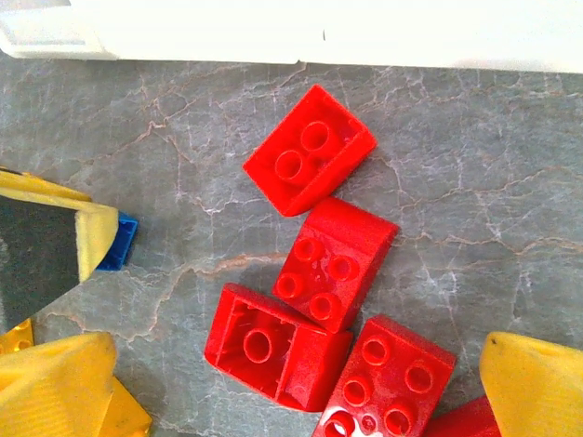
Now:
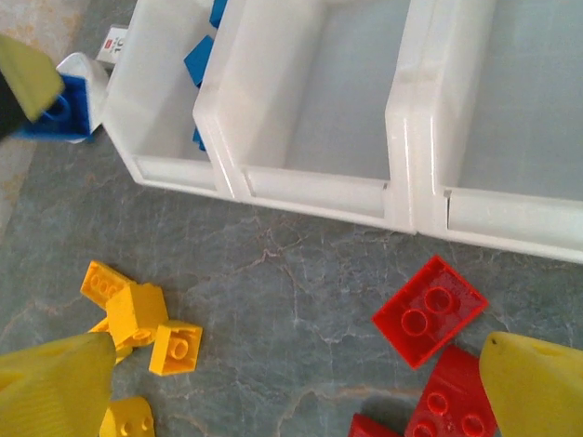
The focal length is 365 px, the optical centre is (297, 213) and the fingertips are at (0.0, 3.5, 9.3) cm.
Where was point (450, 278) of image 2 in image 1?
[331, 111]
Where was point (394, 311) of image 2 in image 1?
[268, 155]
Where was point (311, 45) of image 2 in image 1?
out of view
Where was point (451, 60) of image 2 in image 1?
out of view
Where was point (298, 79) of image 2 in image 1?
out of view
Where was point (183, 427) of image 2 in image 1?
[61, 324]
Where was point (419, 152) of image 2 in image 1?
out of view
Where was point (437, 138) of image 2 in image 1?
out of view
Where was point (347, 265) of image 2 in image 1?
[234, 126]
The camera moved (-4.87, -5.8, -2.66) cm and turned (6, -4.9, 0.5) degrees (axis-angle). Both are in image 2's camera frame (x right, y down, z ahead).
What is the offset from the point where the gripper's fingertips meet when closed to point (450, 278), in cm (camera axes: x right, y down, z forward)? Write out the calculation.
Same point in image 1: (331, 111)
Lens distortion: small
Corrected for the turn = (331, 111) rotated by (-6, 4.9, -0.5) degrees = (361, 150)
Shift in y = 150 - 278 = -128 px
Pixels from centre = 150 - 213 = -63 px
Depth = (focal length * move down - pixels from centre * move ahead) / shift = (365 * (-5.8) - (-63) * (-2.66)) / (-128) = (-2117 - 167.58) / (-128) = -2284.58 / (-128) = 17.8 cm
Right of the camera = (x - centre x) * depth / focal length = (450 - 297) * 17.8 / 365 = 7.5 cm
Down from the camera = (y - centre y) * depth / focal length = (278 - 213) * 17.8 / 365 = 3.2 cm
From the fingertips = (right, down, depth) - fingertips = (7.5, 3.2, 17.8) - (0.0, 3.5, 9.3) = (7.5, -0.3, 8.5) cm
Between the fingers? no
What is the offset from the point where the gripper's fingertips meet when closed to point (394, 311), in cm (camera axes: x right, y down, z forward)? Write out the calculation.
Same point in image 1: (268, 155)
Lens distortion: small
Corrected for the turn = (268, 155) rotated by (-6, 4.9, -0.5) degrees = (299, 194)
Shift in y = 194 - 311 = -117 px
Pixels from centre = 194 - 213 = -19 px
Depth = (focal length * move down - pixels from centre * move ahead) / shift = (365 * (-5.8) - (-19) * (-2.66)) / (-117) = (-2117 - 50.54) / (-117) = -2167.54 / (-117) = 18.5 cm
Right of the camera = (x - centre x) * depth / focal length = (394 - 297) * 18.5 / 365 = 4.9 cm
Down from the camera = (y - centre y) * depth / focal length = (311 - 213) * 18.5 / 365 = 5.0 cm
From the fingertips = (right, down, depth) - fingertips = (4.9, 5.0, 18.5) - (0.0, 3.5, 9.3) = (4.9, 1.5, 9.2) cm
Between the fingers? no
